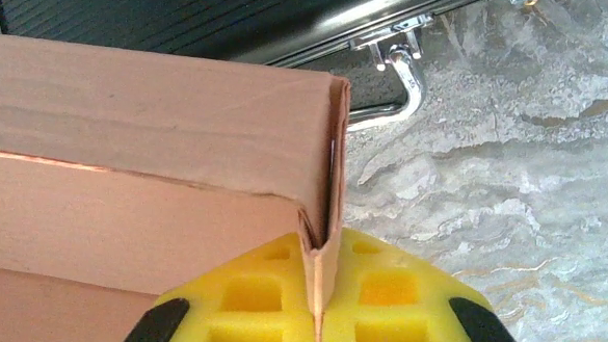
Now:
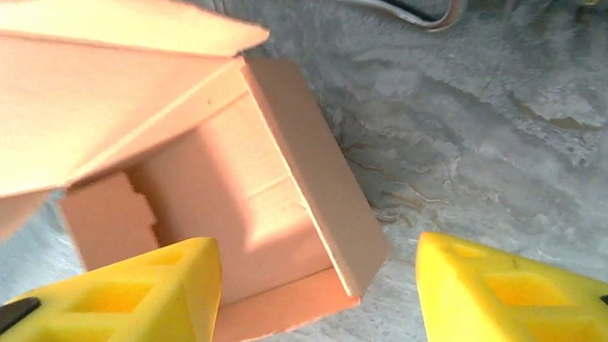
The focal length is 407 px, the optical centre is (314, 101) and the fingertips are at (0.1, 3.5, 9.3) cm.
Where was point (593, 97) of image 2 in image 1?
[600, 67]
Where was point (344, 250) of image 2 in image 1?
out of view
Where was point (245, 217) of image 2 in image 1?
out of view
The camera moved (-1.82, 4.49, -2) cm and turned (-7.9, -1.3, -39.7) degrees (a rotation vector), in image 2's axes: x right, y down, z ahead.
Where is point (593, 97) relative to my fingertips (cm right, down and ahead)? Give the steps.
Match in image 1: (600, 67)
Lens distortion: small
With the camera's turn undone = (600, 67) rotated by (7.9, 1.3, 39.7) degrees = (584, 209)
Disparity in y = 209 - 97 = 112 px
Pixels from centre = 209 - 101 = 108 px
Depth = (focal length * move down - pixels from centre * move ahead) / disparity = (407 * 4.49 - 108 * (-2)) / 112 = (1827.43 - (-216)) / 112 = 2043.43 / 112 = 18.2 cm
Right of the camera ≈ 12.6 cm
Down from the camera ≈ -0.2 cm
Offset = (right, down, depth) - fingertips = (12.6, -0.2, 18.2) - (0.1, 3.5, 9.3) = (12.5, -3.7, 8.9) cm
Is that point where the fingertips would close? no
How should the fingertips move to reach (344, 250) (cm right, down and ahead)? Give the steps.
Match in image 1: out of view, so can't triangulate
Estimated depth ≈ 16.0 cm
Right of the camera = (x - centre x) * depth / focal length = (344 - 314) * 16.0 / 407 = 1.2 cm
Down from the camera = (y - centre y) * depth / focal length = (250 - 101) * 16.0 / 407 = 5.9 cm
Offset = (right, down, depth) - fingertips = (1.2, 5.9, 16.0) - (0.1, 3.5, 9.3) = (1.1, 2.4, 6.7) cm
Is that point where the fingertips would close? no
